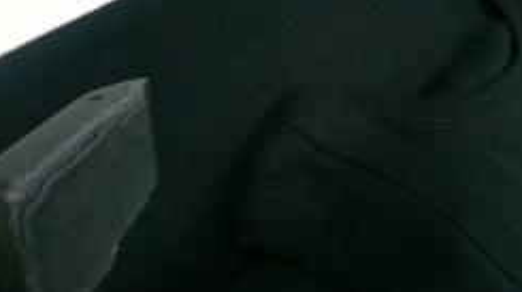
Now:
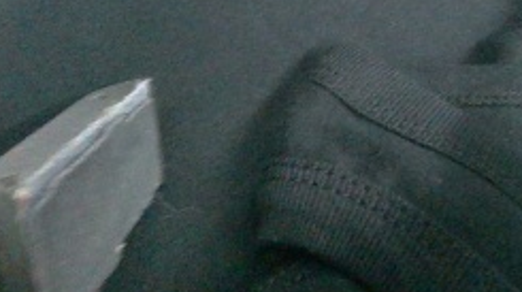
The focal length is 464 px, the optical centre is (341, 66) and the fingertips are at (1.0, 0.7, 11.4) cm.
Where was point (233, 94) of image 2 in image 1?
[221, 134]
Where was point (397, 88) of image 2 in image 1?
[349, 122]
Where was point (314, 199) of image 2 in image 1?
[276, 212]
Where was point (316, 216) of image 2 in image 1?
[278, 224]
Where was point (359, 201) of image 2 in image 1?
[308, 212]
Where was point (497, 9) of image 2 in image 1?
[450, 47]
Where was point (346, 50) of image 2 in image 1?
[310, 93]
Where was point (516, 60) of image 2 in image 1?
[456, 92]
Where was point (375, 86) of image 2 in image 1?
[331, 122]
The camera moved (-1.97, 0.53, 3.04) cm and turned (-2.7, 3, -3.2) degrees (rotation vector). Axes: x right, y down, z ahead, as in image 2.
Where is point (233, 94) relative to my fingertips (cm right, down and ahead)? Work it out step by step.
In image 1: (221, 134)
Lens distortion: small
Corrected for the turn = (221, 134) rotated by (2.7, -3, 3.2) degrees = (192, 105)
Shift in x = 192 - 233 = -41 px
Pixels from centre = 192 - 341 = -149 px
Depth = (focal length * move right - pixels from centre * move ahead) / shift = (464 * (-1.97) - (-149) * 3.04) / (-41) = (-914.08 - (-452.96)) / (-41) = -461.12 / (-41) = 11.2 cm
Right of the camera = (x - centre x) * depth / focal length = (233 - 341) * 11.2 / 464 = -2.6 cm
Down from the camera = (y - centre y) * depth / focal length = (94 - 66) * 11.2 / 464 = 0.7 cm
Offset = (right, down, depth) - fingertips = (-2.6, 0.7, 11.2) - (1.0, 0.7, 11.4) = (-3.6, 0.0, -0.2) cm
Would the fingertips close on that exact spot? maybe
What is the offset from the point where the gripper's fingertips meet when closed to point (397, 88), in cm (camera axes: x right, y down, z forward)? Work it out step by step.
In image 1: (349, 122)
Lens distortion: small
Corrected for the turn = (349, 122) rotated by (2.7, -3, 3.2) degrees = (322, 100)
Shift in x = 322 - 397 = -75 px
Pixels from centre = 322 - 341 = -19 px
Depth = (focal length * move right - pixels from centre * move ahead) / shift = (464 * (-1.97) - (-19) * 3.04) / (-75) = (-914.08 - (-57.76)) / (-75) = -856.32 / (-75) = 11.4 cm
Right of the camera = (x - centre x) * depth / focal length = (397 - 341) * 11.4 / 464 = 1.4 cm
Down from the camera = (y - centre y) * depth / focal length = (88 - 66) * 11.4 / 464 = 0.5 cm
Offset = (right, down, depth) - fingertips = (1.4, 0.5, 11.4) - (1.0, 0.7, 11.4) = (0.4, -0.2, 0.0) cm
Would the fingertips close on that exact spot? yes
